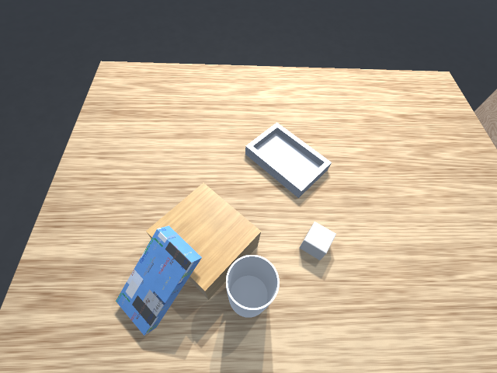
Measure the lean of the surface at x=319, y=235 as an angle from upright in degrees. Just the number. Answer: 90
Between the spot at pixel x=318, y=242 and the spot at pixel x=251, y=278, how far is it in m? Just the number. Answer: 0.10
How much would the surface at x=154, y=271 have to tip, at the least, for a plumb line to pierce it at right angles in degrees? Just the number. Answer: 42
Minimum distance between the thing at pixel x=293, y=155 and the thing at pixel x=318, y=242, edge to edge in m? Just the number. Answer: 0.06
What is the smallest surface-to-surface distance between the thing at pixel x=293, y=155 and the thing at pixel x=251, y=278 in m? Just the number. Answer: 0.15
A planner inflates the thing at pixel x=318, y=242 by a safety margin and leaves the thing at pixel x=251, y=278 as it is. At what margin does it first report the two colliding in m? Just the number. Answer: 0.07
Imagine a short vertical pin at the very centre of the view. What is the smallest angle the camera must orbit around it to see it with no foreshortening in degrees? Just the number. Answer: 59
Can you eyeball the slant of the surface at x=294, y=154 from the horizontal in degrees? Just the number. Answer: 0
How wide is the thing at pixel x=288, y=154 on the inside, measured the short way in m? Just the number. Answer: 0.06
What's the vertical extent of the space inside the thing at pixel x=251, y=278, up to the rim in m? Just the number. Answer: 0.08
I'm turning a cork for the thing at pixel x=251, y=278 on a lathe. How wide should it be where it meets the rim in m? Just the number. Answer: 0.05
